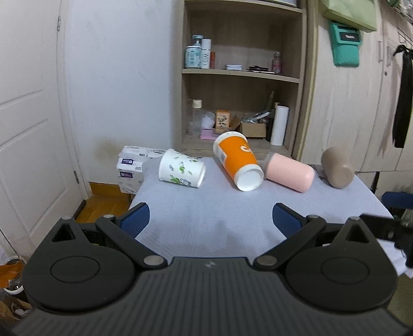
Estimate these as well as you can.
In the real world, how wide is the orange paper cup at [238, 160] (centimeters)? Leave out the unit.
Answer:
6.9
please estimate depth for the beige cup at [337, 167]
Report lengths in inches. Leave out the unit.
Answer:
15.0
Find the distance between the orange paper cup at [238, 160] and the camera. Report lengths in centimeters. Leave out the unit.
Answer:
38.4
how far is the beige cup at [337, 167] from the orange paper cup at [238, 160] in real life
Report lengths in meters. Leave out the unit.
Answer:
0.244
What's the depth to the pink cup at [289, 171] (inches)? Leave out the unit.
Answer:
15.1
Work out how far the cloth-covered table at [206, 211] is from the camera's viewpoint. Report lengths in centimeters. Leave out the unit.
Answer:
32.8
